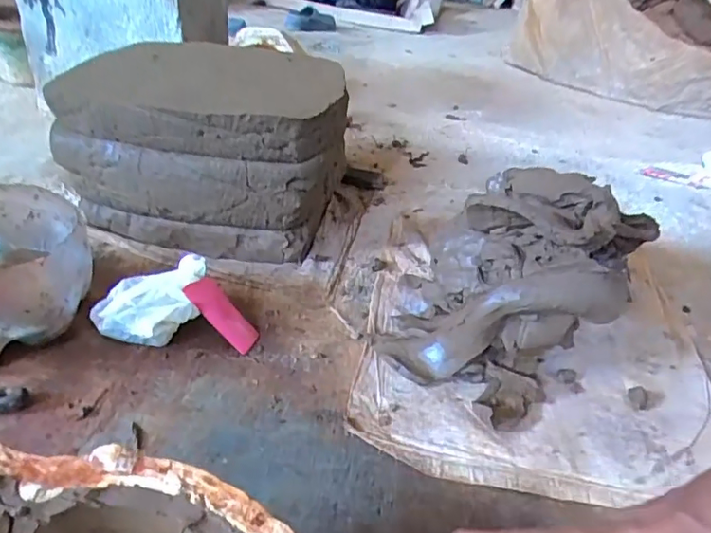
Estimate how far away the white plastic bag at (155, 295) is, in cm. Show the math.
Edge pixels: (89, 318), (206, 274)
Real size ≈ 15.7 cm
Size in the image = √((206 - 89)² + (318 - 274)²) = 125 px
Focal length ≈ 560 px
Distance from the camera = focal length · real size / size in the image = 560 · 15.7 / 125 = 70.3 cm
